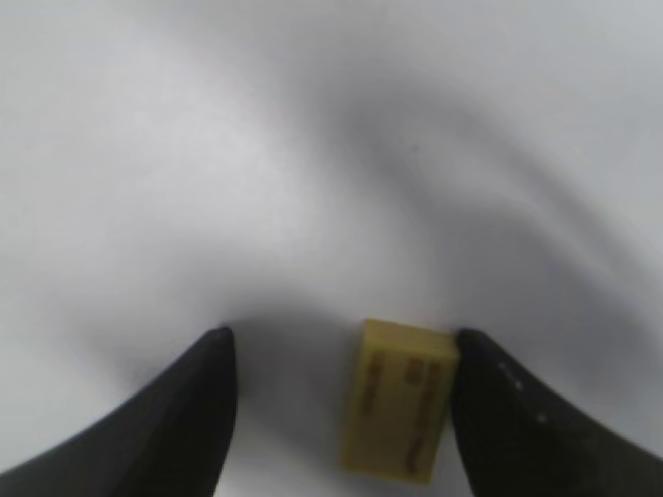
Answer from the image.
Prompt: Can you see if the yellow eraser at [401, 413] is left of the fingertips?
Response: No

